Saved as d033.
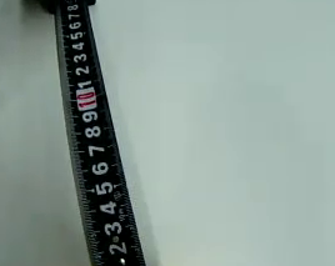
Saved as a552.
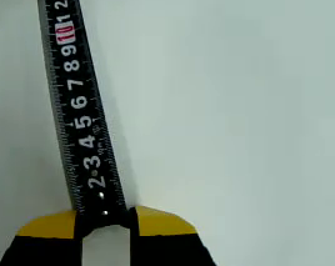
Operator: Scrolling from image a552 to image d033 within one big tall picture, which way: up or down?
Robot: Up.
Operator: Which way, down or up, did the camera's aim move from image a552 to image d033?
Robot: Up.
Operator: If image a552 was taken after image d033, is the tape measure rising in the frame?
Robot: Yes.
